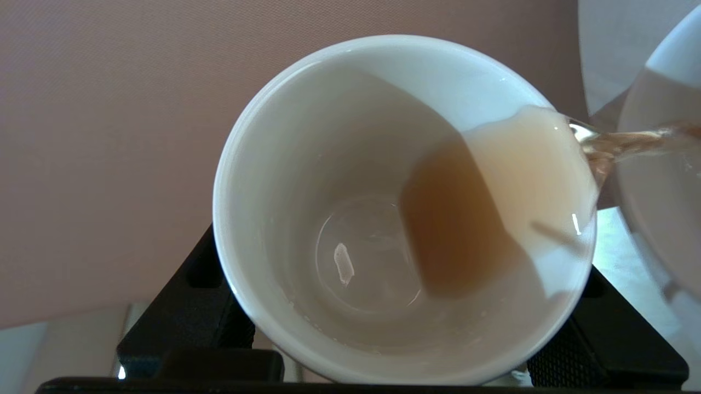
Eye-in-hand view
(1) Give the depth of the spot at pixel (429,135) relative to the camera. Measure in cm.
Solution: approx. 12.6 cm
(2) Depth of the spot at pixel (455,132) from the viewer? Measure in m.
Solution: approx. 0.120 m
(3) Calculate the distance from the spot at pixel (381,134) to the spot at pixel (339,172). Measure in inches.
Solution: approx. 0.9 in
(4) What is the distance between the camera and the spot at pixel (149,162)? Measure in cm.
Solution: approx. 30.9 cm
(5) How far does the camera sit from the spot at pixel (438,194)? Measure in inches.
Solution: approx. 5.5 in
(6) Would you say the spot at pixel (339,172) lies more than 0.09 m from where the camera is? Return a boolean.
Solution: true
